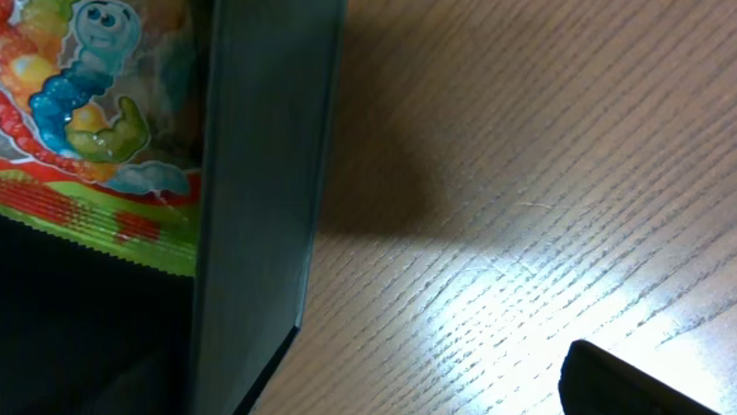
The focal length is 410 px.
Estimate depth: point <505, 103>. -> 141 millimeters or so.
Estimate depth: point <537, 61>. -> 138 millimeters or so.
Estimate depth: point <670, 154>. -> 138 millimeters or so.
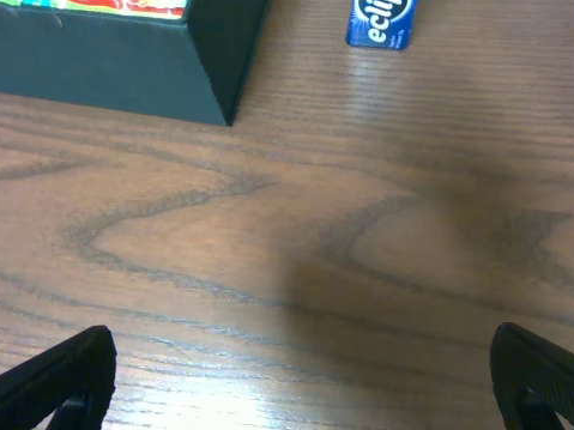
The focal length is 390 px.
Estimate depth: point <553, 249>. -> 191 millimeters or so.
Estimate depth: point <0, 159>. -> 236 millimeters or so.
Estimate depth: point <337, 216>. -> 206 millimeters or so.
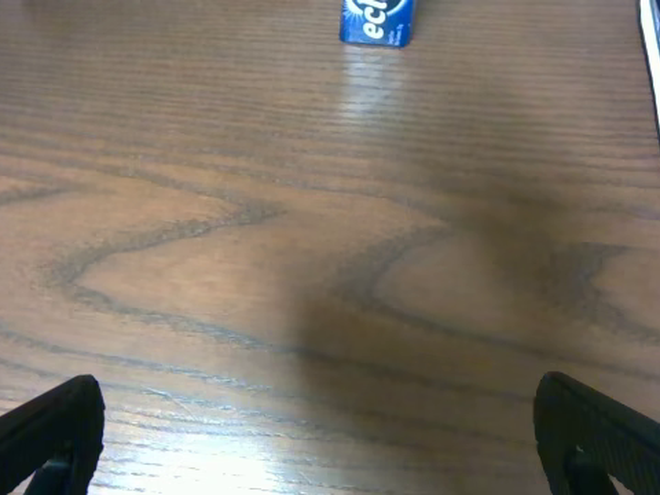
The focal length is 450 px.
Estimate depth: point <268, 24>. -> 253 millimeters or so.
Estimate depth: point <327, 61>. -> 244 millimeters or so.
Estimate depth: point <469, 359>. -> 190 millimeters or so.
